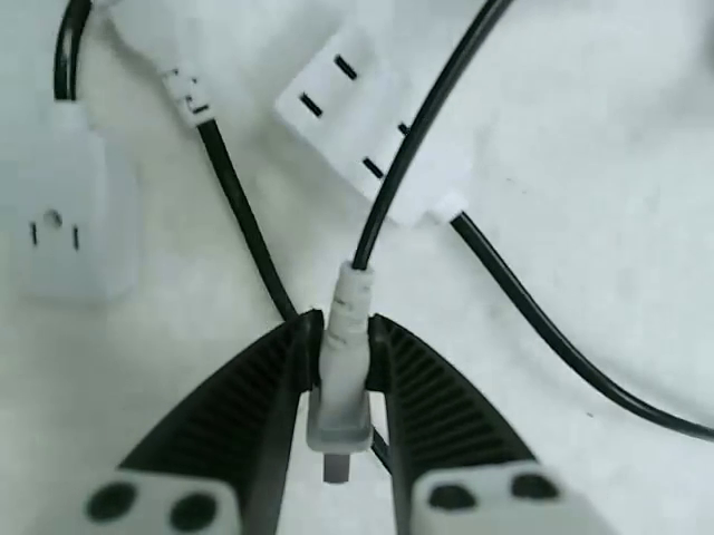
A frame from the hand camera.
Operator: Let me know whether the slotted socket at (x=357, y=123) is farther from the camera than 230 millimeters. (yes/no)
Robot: No.
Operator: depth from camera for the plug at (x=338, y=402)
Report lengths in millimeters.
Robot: Approx. 124 millimeters.
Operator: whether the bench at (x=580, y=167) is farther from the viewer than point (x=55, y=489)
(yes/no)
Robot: No.
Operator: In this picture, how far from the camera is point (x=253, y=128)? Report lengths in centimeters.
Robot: Approx. 15 centimeters.
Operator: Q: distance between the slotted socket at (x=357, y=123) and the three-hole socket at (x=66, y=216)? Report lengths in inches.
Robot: Approx. 3 inches.
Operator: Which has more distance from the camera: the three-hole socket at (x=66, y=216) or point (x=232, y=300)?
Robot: Point (x=232, y=300).
